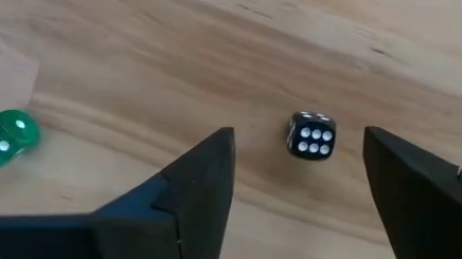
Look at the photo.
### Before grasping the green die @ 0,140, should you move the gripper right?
No.

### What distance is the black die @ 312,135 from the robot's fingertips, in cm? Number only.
0.4

